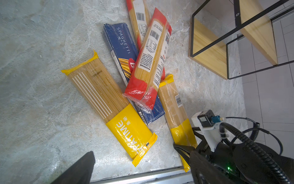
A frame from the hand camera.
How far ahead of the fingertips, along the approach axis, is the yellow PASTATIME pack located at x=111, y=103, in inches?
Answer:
5.7 in from the fingertips.
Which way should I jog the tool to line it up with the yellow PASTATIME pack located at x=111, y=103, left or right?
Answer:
The yellow PASTATIME pack located at x=111, y=103? left.
